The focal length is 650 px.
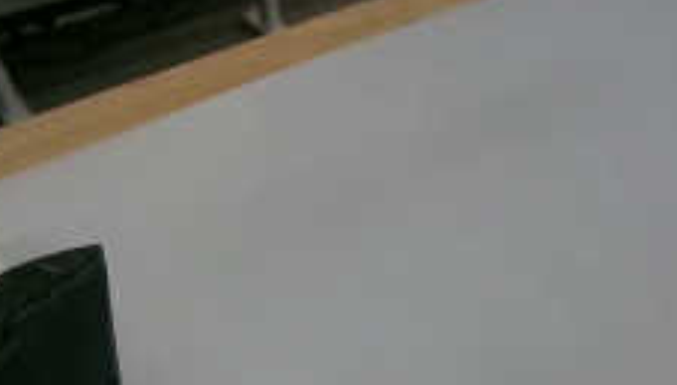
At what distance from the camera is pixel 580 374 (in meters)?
0.25

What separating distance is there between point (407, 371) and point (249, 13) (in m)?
1.95

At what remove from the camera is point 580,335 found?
10.40 inches

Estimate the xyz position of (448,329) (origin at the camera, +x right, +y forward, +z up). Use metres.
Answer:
(0.047, 0.271, -0.059)

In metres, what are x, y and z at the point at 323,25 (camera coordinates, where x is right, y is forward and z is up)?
(-0.012, 0.575, 0.143)

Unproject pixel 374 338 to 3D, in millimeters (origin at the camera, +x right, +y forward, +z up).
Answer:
(15, 270, -62)

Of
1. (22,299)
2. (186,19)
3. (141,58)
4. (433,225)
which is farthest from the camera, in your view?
(186,19)

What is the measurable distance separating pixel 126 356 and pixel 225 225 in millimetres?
89

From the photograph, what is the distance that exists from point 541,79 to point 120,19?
1.99m

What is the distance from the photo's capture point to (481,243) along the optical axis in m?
0.31

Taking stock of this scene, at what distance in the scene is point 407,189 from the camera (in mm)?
352

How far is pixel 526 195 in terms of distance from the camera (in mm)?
342

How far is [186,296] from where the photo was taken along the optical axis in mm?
295

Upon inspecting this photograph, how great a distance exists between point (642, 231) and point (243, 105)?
10.02 inches

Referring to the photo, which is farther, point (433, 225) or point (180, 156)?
point (180, 156)

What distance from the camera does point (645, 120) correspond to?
39.4 cm

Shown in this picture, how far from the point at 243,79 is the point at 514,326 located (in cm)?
31.0

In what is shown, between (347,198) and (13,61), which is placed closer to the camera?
(347,198)

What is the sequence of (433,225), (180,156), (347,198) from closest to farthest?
(433,225) < (347,198) < (180,156)

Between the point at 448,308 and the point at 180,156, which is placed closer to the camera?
the point at 448,308

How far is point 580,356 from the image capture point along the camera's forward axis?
0.26m

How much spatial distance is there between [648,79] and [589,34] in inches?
2.86

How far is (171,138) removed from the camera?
1.322 ft
